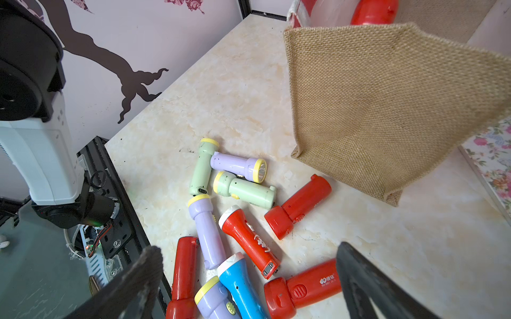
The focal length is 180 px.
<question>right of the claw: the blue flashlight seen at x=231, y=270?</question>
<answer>nope</answer>
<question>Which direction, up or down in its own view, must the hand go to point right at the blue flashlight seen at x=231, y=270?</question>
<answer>down</answer>
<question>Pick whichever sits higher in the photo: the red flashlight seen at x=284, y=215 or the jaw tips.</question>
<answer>the red flashlight seen at x=284, y=215</answer>
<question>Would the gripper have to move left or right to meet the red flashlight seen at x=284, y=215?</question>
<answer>right</answer>
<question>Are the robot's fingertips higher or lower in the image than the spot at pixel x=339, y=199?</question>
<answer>lower</answer>
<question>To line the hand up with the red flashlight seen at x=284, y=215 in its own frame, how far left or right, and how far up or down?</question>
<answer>right by 5.7 cm, down by 12.7 cm</answer>
